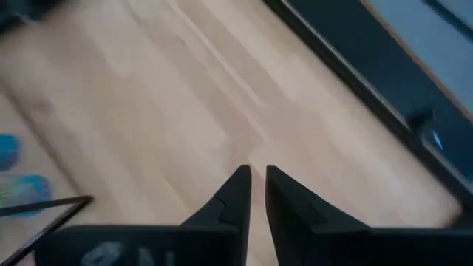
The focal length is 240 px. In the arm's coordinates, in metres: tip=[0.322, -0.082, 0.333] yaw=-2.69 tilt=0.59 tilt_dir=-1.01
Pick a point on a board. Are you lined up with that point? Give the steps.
Board: at (257, 177)
Spot straight below the gripper: (254, 182)
Offset right in the picture ≈ 0.006 m
Offset up in the picture ≈ 0.008 m
Picture right, in the arm's axes = (cos(yaw), sin(yaw)) = (cos(-2.69), sin(-2.69)) = (-0.900, -0.436)
Picture up, in the arm's axes = (-sin(yaw), cos(yaw)) = (0.436, -0.900)
Move = offset right × picture right + offset up × picture up = 0.006 × (-0.900, -0.436) + 0.008 × (0.436, -0.900) = (-0.002, -0.010) m
Target = tip + move = (0.322, -0.082) + (-0.002, -0.010) = (0.320, -0.092) m
Distance to move = √((-0.002)² + (-0.010)²) = 0.010 m
Lined up (within 0.02 m)? 0.010 < 0.02, so yes
